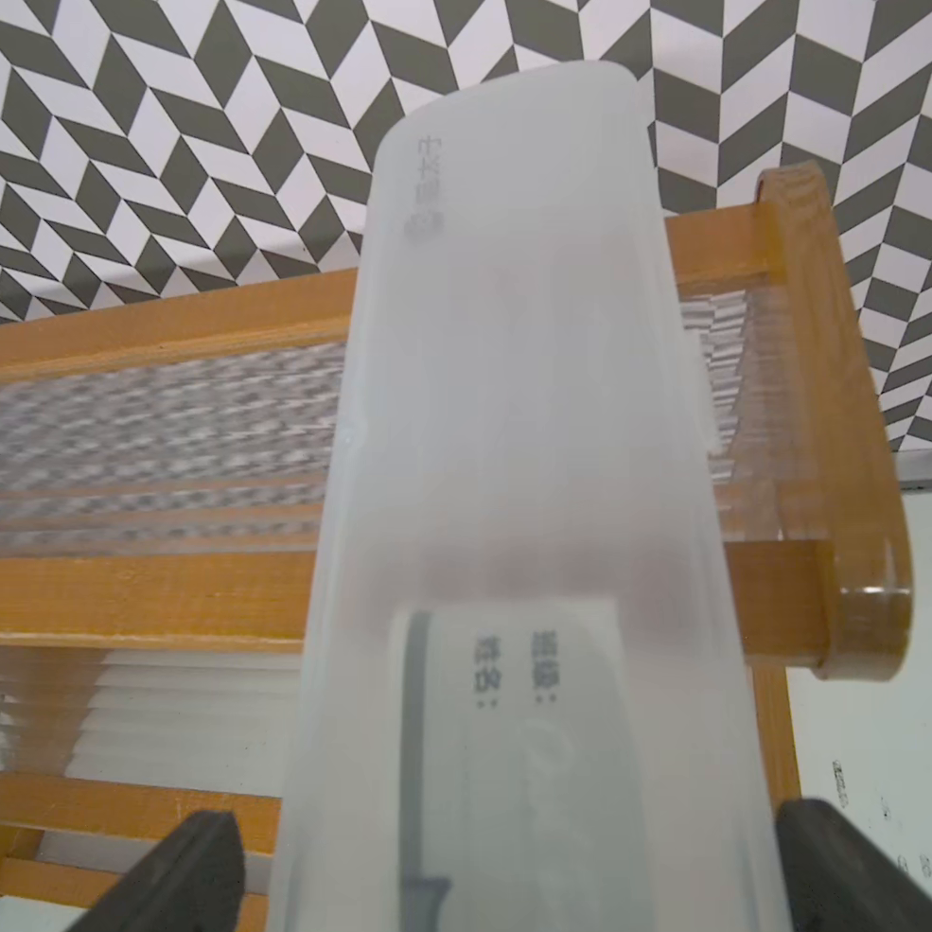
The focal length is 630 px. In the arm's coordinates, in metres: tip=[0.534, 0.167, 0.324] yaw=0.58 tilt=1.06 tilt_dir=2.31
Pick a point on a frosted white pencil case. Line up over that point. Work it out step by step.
Frosted white pencil case: at (501, 421)
Where the gripper would land: (613, 885)
Error right in the picture ≈ 0.007 m, ignoring height (the point only appears left of the landing spot because of the viewpoint)
Error up in the picture ≈ 0.061 m
Picture right, in the arm's axes = (cos(yaw), sin(yaw)) = (cos(0.58), sin(0.58)) = (0.836, 0.548)
Picture up, in the arm's axes = (-sin(yaw), cos(yaw)) = (-0.548, 0.836)
Move = error right * picture right + error up * picture up = 0.007 * (0.836, 0.548) + 0.061 * (-0.548, 0.836) = (-0.028, 0.055) m
Target = tip + move = (0.534, 0.167) + (-0.028, 0.055) = (0.506, 0.222) m
Distance to move = sqrt((-0.028)^2 + 0.055^2) = 0.062 m
Lined up to begin with (within 0.02 m)? 0.062 >= 0.02, so no
